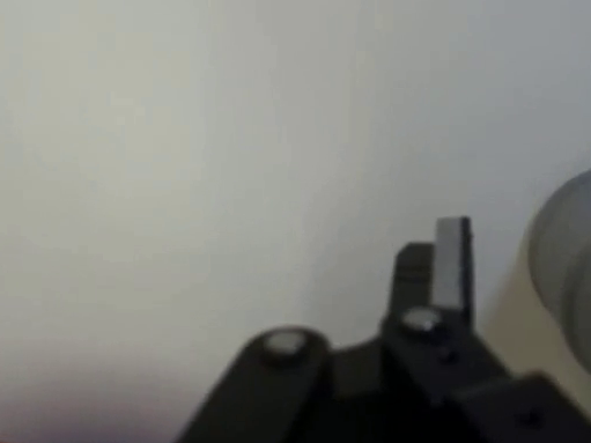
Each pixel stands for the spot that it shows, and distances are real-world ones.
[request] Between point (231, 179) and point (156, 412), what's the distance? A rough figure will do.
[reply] They're about 7 cm apart.
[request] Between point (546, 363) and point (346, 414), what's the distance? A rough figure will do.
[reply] They're about 12 cm apart.
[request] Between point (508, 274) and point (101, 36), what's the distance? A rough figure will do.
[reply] They're about 12 cm apart.
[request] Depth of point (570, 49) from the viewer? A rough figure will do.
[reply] Around 20 cm.
